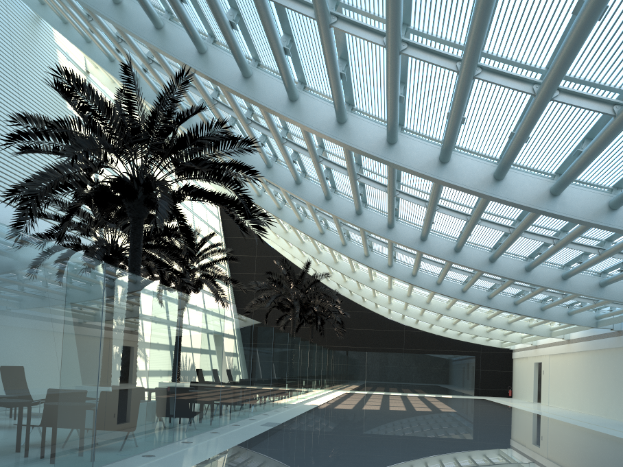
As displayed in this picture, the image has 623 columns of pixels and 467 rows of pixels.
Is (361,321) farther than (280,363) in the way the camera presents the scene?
Yes

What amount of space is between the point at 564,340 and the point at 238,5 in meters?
23.5

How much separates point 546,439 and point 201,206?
29060 mm

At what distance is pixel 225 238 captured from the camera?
43255 millimetres

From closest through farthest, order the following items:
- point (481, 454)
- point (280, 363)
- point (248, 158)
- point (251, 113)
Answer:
1. point (481, 454)
2. point (251, 113)
3. point (248, 158)
4. point (280, 363)

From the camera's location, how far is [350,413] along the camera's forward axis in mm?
18990

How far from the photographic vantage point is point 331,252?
86.4 ft

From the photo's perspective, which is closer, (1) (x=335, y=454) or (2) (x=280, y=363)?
(1) (x=335, y=454)

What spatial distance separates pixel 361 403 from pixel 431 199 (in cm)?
1491

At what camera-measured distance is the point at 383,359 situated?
3859cm

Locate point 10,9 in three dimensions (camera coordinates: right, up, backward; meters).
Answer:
(-9.59, 7.00, -20.79)

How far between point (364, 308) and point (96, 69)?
22664 mm

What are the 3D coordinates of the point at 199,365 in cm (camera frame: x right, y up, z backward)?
(-220, -255, -1147)

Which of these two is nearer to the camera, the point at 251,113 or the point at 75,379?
the point at 75,379

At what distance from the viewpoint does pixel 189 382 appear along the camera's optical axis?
10.9m

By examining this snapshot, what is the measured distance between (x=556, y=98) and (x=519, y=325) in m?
21.6

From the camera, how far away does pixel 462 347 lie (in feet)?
129

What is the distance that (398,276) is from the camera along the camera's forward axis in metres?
22.3

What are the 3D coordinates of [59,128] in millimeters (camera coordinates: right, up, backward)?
(-3964, 1611, -9913)

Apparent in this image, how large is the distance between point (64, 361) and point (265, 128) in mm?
8786

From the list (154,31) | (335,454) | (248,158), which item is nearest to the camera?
(335,454)

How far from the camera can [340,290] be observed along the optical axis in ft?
134

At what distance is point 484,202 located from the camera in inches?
457
